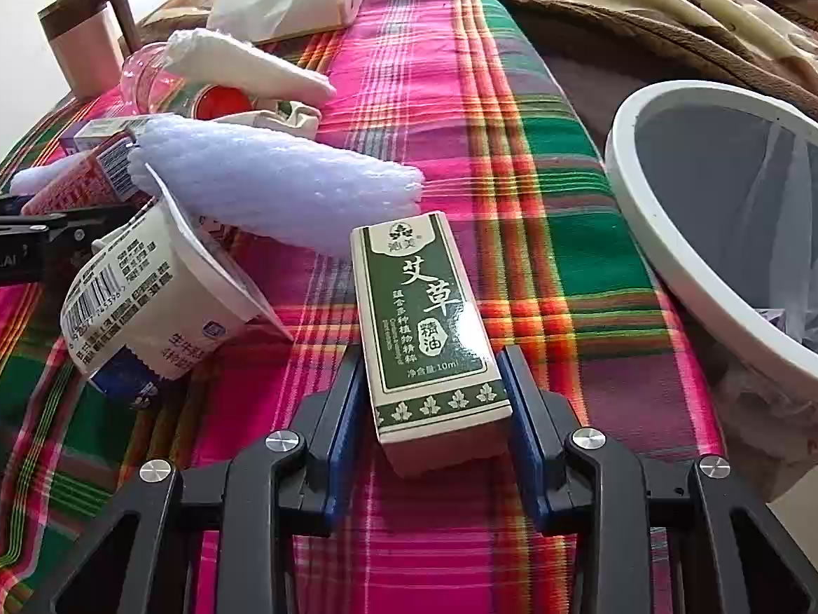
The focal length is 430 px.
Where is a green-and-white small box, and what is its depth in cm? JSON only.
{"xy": [439, 395], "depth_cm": 9.3}
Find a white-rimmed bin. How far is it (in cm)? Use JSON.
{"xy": [789, 250], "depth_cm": 25.8}
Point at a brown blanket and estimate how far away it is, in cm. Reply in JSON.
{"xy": [684, 6], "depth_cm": 48.3}
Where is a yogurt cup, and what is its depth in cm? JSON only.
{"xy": [159, 297], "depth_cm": 10.4}
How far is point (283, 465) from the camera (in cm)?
7.1
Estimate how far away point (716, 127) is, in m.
0.25
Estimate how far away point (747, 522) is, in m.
0.05
